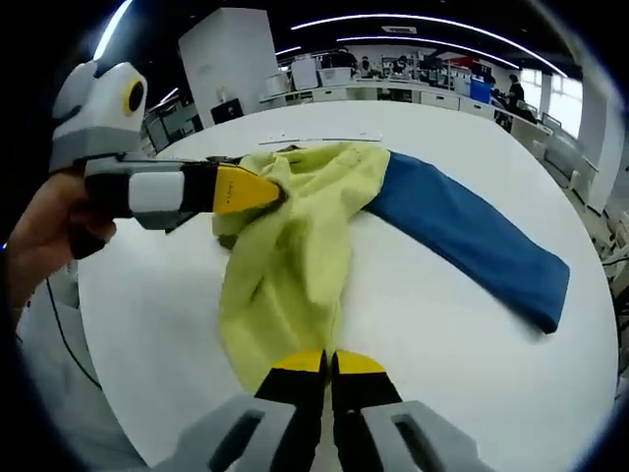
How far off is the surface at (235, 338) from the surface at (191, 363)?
Approximately 52mm
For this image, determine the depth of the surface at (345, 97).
Approximately 1694mm
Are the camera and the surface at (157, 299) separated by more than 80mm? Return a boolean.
True
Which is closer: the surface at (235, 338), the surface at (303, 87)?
The surface at (235, 338)
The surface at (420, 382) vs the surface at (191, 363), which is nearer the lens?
The surface at (420, 382)
